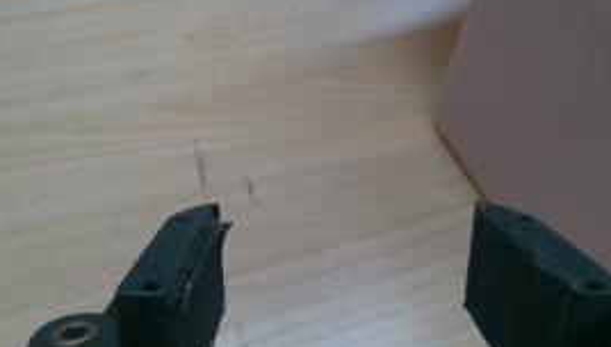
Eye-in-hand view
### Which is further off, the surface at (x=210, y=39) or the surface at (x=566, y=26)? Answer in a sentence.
Of the two, the surface at (x=210, y=39) and the surface at (x=566, y=26), the farther is the surface at (x=210, y=39).

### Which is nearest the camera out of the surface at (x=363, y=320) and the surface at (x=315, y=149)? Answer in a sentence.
Measured from the camera, the closer of the surface at (x=363, y=320) and the surface at (x=315, y=149) is the surface at (x=363, y=320).

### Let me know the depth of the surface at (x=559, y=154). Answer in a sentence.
From where the picture was taken, the surface at (x=559, y=154) is about 19 cm away.

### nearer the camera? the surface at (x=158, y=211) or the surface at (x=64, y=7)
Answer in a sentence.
Comparing the surface at (x=158, y=211) with the surface at (x=64, y=7), the nearer to the camera is the surface at (x=158, y=211).

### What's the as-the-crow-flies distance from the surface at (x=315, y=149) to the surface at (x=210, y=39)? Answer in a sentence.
The estimated distance from the surface at (x=210, y=39) to the surface at (x=315, y=149) is 10 cm.

